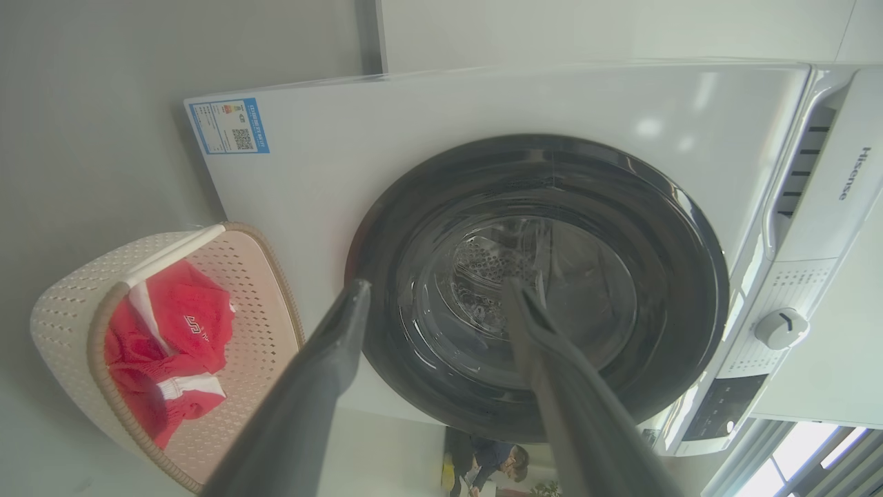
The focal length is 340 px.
Query: Does the blue-edged label exceed the width that fits between gripper fingers opened to 4 centimeters? (yes/no)
Result: yes
Query: If the blue-edged label were slid to the basket at (228, 250), which way would it move in the image, down or up?
Result: down
